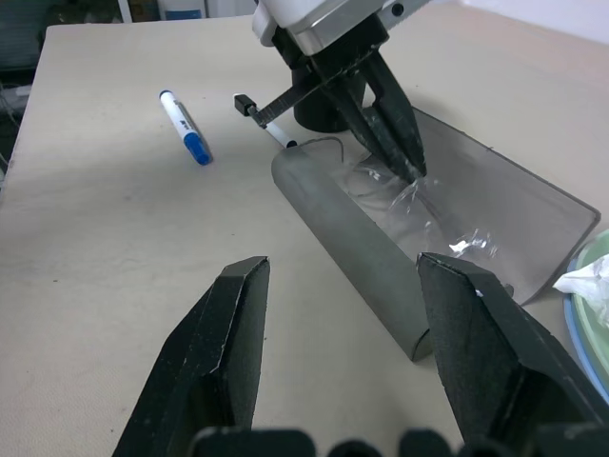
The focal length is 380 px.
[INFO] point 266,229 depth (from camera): 22.3 centimeters
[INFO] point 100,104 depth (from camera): 35.1 centimeters
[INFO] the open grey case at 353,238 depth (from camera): 18.0 centimeters
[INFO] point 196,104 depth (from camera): 35.2 centimeters
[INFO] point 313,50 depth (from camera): 17.0 centimeters
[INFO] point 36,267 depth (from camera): 19.7 centimeters
